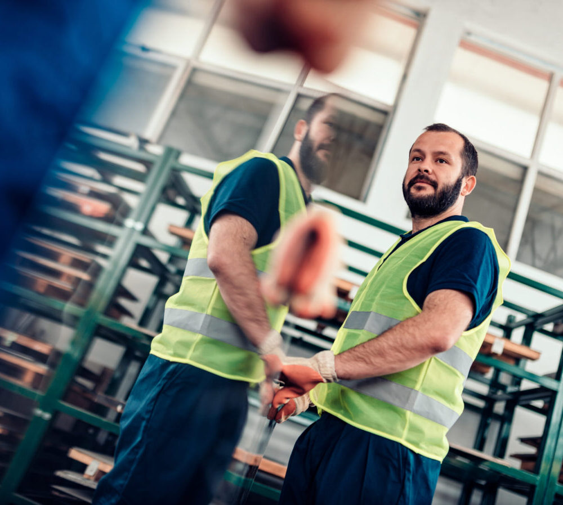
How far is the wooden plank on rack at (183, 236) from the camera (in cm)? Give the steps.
Endpoints: (167, 228), (192, 237)
Actual size ≈ 13.1 cm
Size in pixels = √((192 - 167)² + (237 - 228)²) = 27 px
Focal length ≈ 420 px
Distance from the camera = focal length · actual size / size in pixels = 420 · 13.1 / 27 = 203.8 cm
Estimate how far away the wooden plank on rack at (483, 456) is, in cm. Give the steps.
Endpoints: (448, 448), (510, 465)
Actual size ≈ 27.9 cm
Size in pixels = √((510 - 448)² + (465 - 448)²) = 64 px
Distance from the camera = focal length · actual size / size in pixels = 420 · 27.9 / 64 = 183.1 cm
